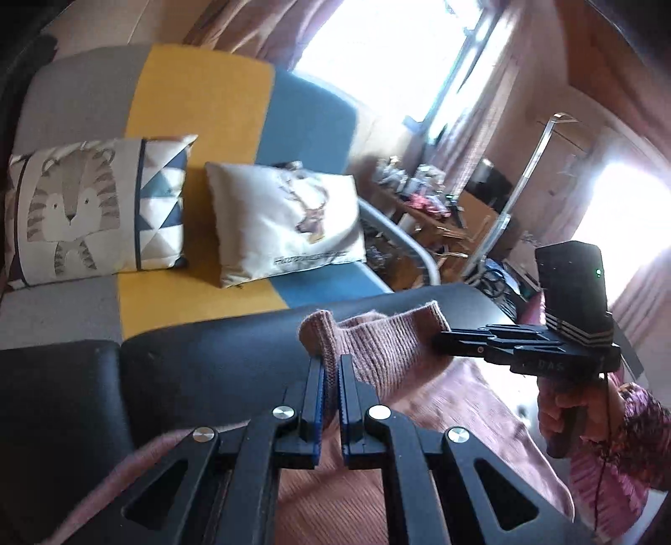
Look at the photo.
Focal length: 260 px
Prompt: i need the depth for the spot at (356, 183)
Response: Seen from the camera, the spot at (356, 183) lies at a depth of 1.31m.

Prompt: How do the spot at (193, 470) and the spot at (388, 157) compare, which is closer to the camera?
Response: Between the spot at (193, 470) and the spot at (388, 157), the one closer to the camera is the spot at (193, 470).

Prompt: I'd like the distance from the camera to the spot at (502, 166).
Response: Relative to the camera, the spot at (502, 166) sits at a depth of 1.97m.

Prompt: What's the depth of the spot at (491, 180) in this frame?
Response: The spot at (491, 180) lies at roughly 2.10m from the camera.

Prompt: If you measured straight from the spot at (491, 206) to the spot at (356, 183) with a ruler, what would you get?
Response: The straight-line distance between the spot at (491, 206) and the spot at (356, 183) is 1.70m.

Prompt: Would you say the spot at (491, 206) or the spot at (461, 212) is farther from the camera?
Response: Checking the spot at (491, 206) against the spot at (461, 212), the farther from the camera turns out to be the spot at (491, 206).

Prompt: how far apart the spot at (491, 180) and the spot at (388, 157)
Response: The real-world distance between the spot at (491, 180) and the spot at (388, 157) is approximately 1.58m.

